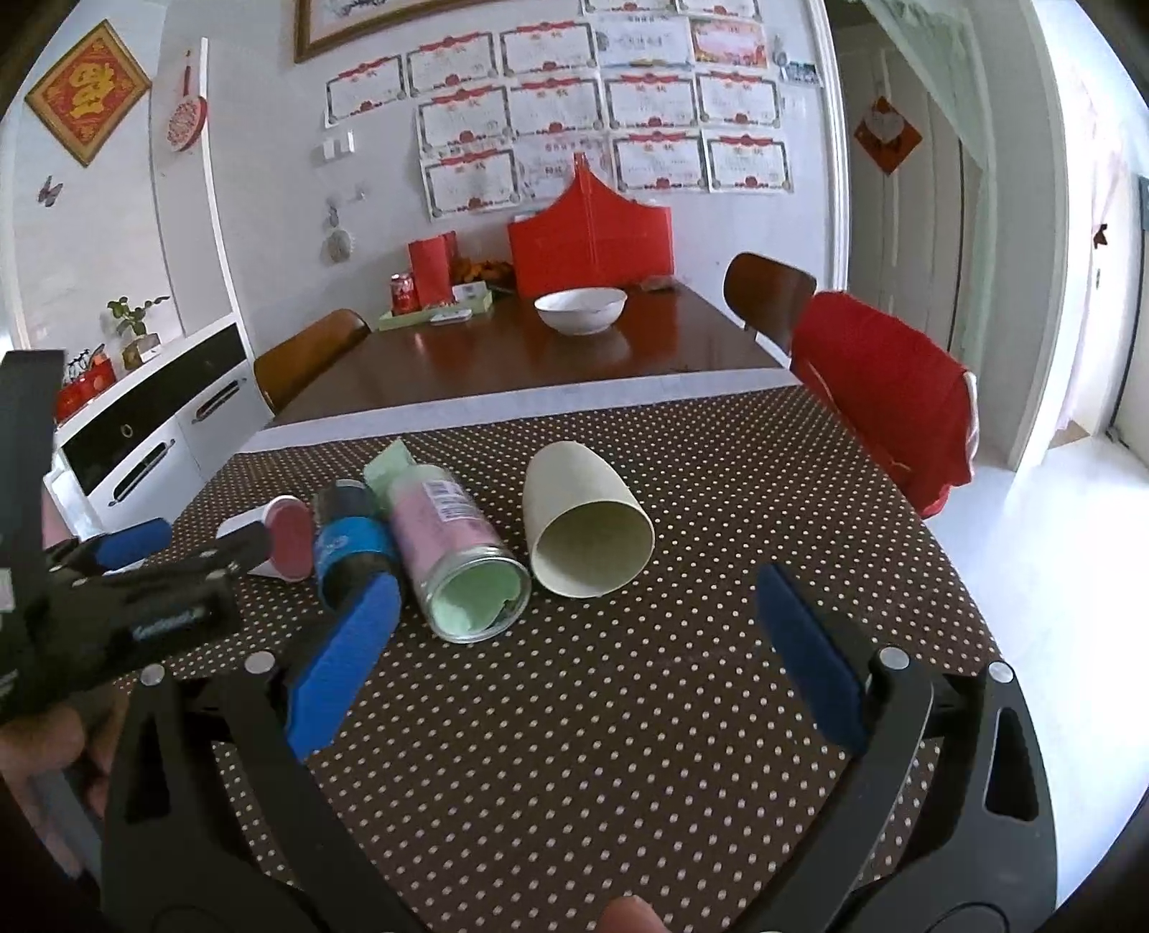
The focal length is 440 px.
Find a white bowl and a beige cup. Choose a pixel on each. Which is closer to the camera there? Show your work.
White bowl: at (576, 312), depth ≈ 72.8 cm
Beige cup: at (588, 530), depth ≈ 30.6 cm
Depths: 30.6 < 72.8
Closer to the camera: beige cup
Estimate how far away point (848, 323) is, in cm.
58.4
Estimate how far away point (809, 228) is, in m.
1.17
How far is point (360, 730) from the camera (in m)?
0.20
